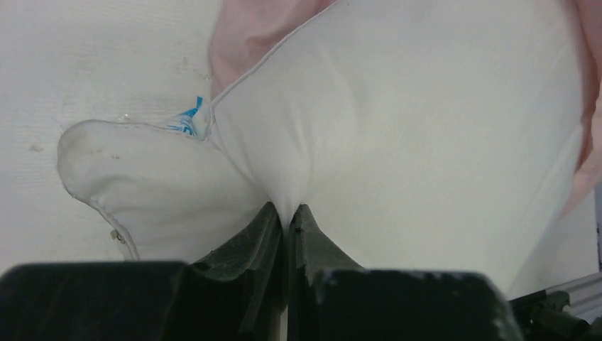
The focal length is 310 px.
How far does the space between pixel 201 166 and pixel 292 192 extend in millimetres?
48

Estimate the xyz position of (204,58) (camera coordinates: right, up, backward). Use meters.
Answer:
(-0.095, 0.115, -0.305)

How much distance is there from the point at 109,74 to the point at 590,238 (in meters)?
0.837

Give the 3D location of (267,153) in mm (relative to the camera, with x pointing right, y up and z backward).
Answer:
(-15, 10, -148)

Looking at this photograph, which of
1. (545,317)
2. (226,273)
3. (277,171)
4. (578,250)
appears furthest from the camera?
(578,250)

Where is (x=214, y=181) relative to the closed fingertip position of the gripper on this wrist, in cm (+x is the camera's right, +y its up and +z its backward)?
(-3.7, 1.3, -0.2)

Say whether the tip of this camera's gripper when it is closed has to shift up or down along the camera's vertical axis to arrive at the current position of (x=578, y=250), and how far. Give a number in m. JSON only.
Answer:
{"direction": "down", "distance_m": 0.127}

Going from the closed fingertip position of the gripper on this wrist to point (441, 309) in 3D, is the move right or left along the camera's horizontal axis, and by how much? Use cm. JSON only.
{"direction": "right", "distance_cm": 1.9}

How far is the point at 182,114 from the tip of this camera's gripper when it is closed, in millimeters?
196

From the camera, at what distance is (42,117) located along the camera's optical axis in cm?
25.1

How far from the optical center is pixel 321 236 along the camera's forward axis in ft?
0.325

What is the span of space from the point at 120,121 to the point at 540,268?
66.5 centimetres

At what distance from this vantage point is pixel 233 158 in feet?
0.492

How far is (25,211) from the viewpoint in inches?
9.61

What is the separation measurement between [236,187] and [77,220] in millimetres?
194

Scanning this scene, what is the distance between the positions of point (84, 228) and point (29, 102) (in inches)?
4.39

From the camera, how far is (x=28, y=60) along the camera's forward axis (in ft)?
0.814

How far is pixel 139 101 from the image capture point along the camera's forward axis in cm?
28.0

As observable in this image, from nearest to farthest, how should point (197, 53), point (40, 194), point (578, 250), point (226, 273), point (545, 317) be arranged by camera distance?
point (226, 273), point (40, 194), point (197, 53), point (545, 317), point (578, 250)

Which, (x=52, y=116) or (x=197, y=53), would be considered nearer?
(x=52, y=116)

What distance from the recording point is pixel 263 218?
4.63 inches

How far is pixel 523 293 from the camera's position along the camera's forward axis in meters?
0.504

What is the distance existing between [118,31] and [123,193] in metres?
0.198

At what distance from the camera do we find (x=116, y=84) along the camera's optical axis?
0.897 ft

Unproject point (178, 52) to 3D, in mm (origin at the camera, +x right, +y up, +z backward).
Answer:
(-117, 117, -295)

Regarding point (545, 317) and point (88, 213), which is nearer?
point (88, 213)

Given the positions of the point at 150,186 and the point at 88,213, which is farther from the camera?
the point at 88,213
